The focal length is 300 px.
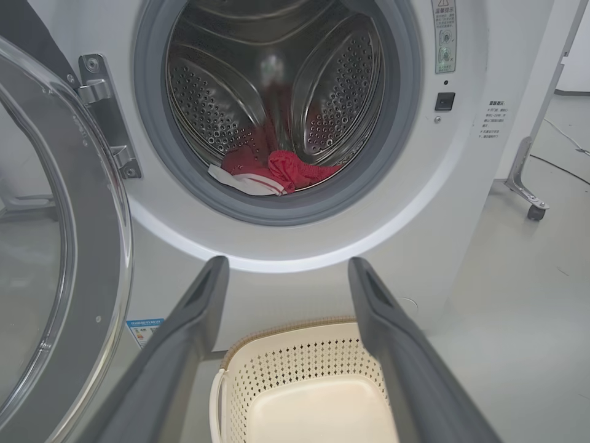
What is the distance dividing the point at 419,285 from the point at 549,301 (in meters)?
0.434

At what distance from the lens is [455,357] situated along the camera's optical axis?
55.7 centimetres

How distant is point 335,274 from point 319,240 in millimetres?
60

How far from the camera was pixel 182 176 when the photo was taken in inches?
14.54

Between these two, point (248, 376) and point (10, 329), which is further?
point (248, 376)

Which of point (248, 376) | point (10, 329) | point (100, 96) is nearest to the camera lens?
point (10, 329)

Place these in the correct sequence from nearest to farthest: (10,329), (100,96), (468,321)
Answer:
(10,329) → (100,96) → (468,321)

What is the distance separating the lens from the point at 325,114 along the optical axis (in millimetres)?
661

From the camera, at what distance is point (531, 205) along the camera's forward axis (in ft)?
3.157

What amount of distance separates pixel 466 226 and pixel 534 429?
0.352 metres

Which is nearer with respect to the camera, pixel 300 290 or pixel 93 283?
pixel 93 283

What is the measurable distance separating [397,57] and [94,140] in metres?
0.296

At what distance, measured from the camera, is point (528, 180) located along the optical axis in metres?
1.208

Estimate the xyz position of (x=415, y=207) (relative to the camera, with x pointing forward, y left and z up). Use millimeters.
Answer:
(416, -166, 18)

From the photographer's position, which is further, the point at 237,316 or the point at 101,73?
the point at 237,316

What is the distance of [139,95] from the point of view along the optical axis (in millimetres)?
319

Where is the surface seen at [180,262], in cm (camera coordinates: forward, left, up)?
(41.6, 16.0, -5.8)

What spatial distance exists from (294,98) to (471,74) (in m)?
0.393

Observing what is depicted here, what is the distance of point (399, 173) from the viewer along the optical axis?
0.397m

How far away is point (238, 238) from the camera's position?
427mm

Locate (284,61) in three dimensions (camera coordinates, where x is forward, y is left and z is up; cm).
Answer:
(62.5, 2.3, 32.6)

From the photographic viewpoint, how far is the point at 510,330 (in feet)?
1.999

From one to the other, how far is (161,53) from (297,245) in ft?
0.930
